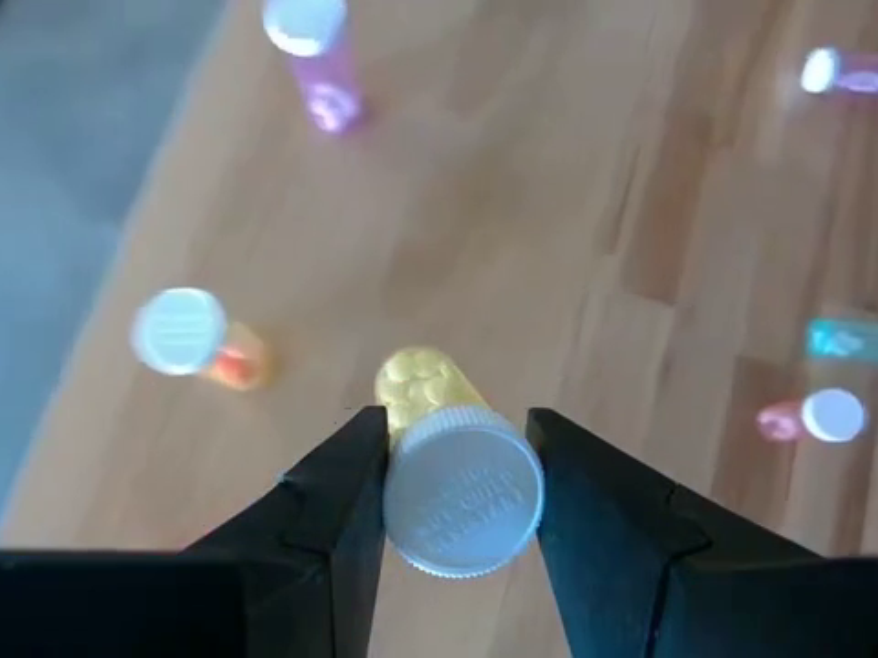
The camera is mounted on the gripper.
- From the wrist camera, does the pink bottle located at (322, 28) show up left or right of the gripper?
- Left
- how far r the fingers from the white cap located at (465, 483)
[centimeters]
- Approximately 2.3 cm
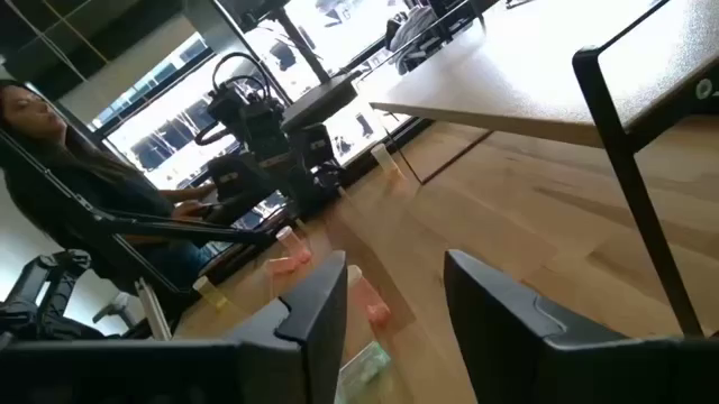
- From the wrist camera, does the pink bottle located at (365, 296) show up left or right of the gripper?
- Left
